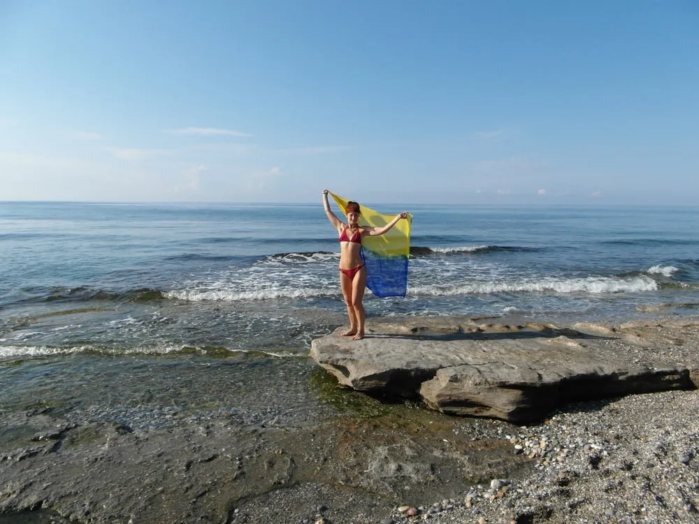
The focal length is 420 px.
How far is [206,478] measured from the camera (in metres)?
4.37

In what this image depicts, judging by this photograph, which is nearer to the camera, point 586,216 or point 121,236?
point 121,236

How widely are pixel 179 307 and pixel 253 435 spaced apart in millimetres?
7922

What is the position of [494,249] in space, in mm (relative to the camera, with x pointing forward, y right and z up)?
(27047, 9397, 793)

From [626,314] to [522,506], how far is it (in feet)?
34.1

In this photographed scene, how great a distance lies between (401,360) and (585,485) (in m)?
2.90

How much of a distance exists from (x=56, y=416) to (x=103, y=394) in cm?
75

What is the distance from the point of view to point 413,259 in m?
22.4

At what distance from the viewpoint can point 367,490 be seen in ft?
13.7

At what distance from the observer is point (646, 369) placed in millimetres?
6172

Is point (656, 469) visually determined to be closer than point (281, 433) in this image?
Yes

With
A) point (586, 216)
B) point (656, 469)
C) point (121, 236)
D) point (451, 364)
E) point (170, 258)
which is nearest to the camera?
point (656, 469)

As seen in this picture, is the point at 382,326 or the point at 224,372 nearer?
the point at 224,372

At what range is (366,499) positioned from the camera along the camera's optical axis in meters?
4.05

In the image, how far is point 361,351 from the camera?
681 centimetres

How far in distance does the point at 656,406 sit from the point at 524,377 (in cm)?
177

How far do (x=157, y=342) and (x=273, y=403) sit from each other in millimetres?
4119

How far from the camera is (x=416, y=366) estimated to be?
6258mm

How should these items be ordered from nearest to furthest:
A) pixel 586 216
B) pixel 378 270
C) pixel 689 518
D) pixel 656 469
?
pixel 689 518 < pixel 656 469 < pixel 378 270 < pixel 586 216

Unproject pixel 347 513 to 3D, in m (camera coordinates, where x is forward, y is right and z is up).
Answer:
(3.86, -0.02, -2.32)

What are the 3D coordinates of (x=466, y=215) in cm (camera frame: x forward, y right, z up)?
(6625, 1858, 738)

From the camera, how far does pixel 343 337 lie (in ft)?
24.5

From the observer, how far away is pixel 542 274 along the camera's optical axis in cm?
1792
